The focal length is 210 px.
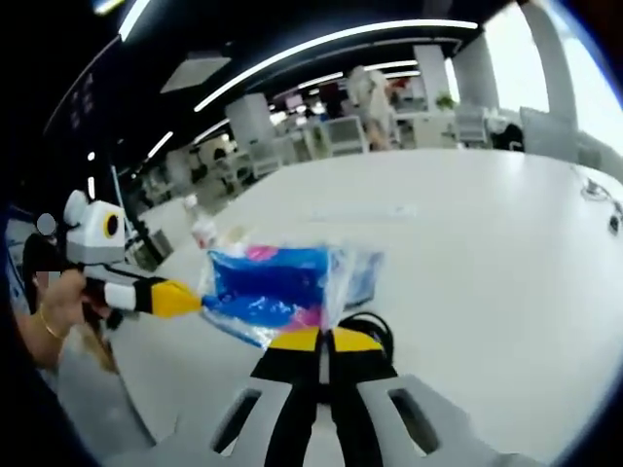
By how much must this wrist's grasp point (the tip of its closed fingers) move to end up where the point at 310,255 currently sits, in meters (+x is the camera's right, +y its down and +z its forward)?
(-0.020, -0.041, 0.034)

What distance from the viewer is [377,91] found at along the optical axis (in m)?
1.944

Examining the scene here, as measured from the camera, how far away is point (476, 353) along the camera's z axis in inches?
6.00

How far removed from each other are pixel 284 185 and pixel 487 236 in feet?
2.376

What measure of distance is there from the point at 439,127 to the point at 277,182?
2637 mm

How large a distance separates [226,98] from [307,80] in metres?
2.265

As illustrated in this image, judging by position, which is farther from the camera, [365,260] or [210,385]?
[365,260]

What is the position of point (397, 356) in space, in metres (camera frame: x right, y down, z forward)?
(0.084, 0.132, 0.190)

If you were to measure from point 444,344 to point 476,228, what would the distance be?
246 millimetres

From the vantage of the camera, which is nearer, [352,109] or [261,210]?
[261,210]

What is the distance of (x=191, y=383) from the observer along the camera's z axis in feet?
0.653

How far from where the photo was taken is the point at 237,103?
441.6cm

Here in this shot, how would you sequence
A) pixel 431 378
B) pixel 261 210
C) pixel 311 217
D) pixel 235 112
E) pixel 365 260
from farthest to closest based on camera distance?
pixel 235 112 > pixel 261 210 > pixel 311 217 > pixel 365 260 > pixel 431 378

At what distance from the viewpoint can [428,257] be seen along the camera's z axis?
0.297 meters

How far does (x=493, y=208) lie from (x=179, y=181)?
226.99 inches

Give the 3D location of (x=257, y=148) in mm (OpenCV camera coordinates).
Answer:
(-962, -1338, 2801)

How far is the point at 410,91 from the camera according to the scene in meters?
3.877

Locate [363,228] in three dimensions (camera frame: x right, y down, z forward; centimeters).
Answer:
(8.6, -1.8, 41.4)

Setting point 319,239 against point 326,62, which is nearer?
point 319,239

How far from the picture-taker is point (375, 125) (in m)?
2.183

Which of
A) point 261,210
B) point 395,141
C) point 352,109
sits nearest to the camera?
point 261,210

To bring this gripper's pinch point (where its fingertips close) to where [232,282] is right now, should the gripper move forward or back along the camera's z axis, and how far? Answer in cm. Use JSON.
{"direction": "forward", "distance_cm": 3.9}

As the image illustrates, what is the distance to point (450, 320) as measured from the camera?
201mm

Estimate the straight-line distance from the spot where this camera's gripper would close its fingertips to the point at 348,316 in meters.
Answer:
0.137

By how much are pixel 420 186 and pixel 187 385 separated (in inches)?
26.05

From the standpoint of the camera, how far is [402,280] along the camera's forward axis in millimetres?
278

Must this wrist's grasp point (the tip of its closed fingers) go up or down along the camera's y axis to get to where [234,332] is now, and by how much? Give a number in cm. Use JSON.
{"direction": "down", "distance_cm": 2.1}
